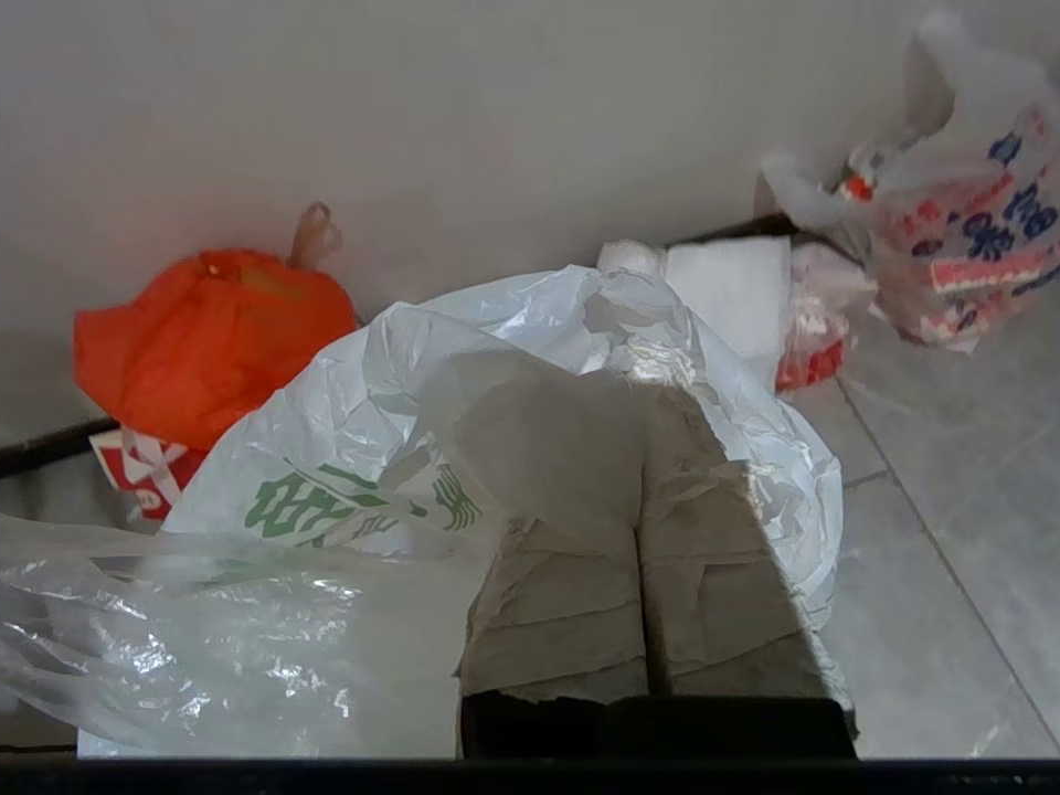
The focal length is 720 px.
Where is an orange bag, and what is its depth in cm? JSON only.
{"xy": [188, 354], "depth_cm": 61.4}
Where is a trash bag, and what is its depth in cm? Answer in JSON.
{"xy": [1013, 189], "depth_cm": 75.1}
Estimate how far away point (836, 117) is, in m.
0.85
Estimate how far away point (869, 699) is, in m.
0.71
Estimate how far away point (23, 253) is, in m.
0.67
